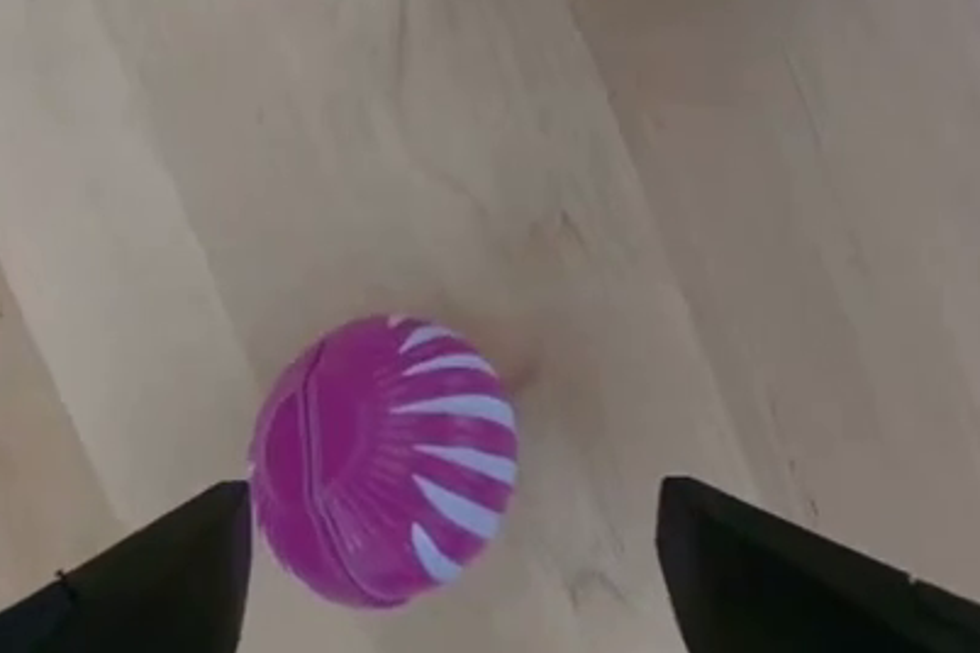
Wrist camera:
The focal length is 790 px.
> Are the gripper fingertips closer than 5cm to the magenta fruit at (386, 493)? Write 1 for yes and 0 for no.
1
